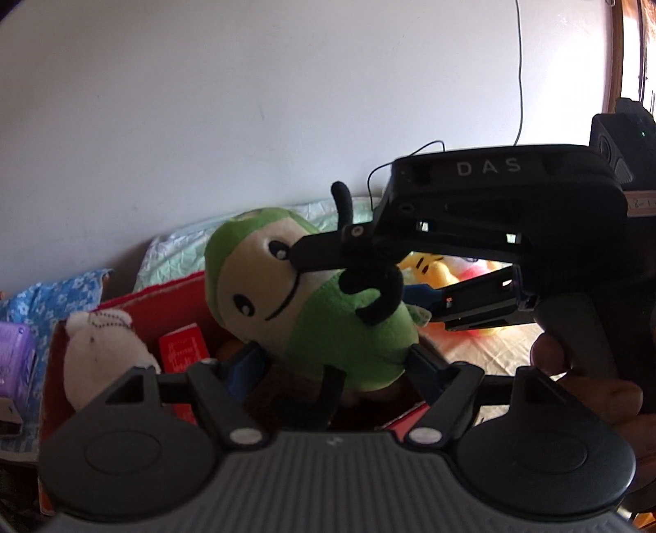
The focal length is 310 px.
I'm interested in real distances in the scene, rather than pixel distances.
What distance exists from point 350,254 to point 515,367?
31.4 cm

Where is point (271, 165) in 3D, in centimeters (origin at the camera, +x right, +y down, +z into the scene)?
(-13.6, -21.8, 58.5)

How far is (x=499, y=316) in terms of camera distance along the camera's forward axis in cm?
14.5

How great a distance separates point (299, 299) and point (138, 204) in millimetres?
581

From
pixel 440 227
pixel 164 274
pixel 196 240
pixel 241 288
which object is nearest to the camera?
pixel 440 227

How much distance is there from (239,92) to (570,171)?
0.577 metres

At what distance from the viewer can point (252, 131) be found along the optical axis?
0.533 metres

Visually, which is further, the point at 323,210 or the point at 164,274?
the point at 323,210

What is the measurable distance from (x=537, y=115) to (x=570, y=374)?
0.998 meters

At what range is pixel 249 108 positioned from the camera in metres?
0.504

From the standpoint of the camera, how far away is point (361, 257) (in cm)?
11.5

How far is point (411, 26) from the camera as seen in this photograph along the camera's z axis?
0.488m

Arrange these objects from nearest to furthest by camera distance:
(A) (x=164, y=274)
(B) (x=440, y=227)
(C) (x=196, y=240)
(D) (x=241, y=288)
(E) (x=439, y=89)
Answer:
(B) (x=440, y=227), (D) (x=241, y=288), (A) (x=164, y=274), (C) (x=196, y=240), (E) (x=439, y=89)

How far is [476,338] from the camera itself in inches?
14.07

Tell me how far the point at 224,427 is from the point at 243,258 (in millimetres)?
73

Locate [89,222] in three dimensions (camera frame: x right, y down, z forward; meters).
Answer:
(-0.534, -0.108, 0.488)

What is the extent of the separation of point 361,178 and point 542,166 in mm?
634

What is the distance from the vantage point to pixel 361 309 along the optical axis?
0.407ft

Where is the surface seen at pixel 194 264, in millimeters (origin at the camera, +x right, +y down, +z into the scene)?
(-245, -13, 483)

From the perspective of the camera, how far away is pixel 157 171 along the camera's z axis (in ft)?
1.646

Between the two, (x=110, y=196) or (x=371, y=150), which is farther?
(x=371, y=150)

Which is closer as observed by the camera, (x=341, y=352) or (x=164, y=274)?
(x=341, y=352)

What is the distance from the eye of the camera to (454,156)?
0.076 m
